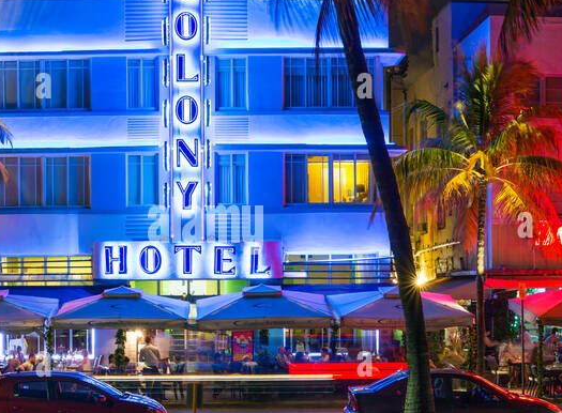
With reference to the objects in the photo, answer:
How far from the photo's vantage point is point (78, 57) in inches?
1545

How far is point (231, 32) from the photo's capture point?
39.4m

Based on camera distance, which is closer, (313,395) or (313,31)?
(313,395)

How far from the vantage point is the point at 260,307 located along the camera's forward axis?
98.6 ft

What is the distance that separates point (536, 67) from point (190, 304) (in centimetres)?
1716

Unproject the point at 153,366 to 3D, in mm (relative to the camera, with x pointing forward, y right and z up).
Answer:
(32908, -4167, -5230)

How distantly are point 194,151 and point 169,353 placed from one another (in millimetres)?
7678

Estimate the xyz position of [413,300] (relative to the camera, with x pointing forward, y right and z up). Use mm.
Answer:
(18892, 2422, -1729)

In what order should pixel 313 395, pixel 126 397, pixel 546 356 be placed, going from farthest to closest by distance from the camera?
pixel 546 356, pixel 313 395, pixel 126 397

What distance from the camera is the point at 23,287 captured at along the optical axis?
3749cm

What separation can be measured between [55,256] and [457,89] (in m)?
18.8

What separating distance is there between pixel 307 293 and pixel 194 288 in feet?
16.6

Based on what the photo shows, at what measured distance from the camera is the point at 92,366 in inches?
1375

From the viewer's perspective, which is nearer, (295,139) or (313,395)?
(313,395)

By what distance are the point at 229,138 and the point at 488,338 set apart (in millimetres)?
12000

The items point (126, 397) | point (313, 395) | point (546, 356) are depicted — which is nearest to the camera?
point (126, 397)

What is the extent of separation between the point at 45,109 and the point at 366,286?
13943mm

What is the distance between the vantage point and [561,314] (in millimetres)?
30277

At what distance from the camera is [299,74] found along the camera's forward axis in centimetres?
4013

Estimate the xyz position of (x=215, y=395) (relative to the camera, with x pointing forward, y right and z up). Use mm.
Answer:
(30988, -2008, -5803)

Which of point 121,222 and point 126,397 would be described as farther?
point 121,222

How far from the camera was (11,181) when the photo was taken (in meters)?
38.8

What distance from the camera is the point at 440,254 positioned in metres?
46.1
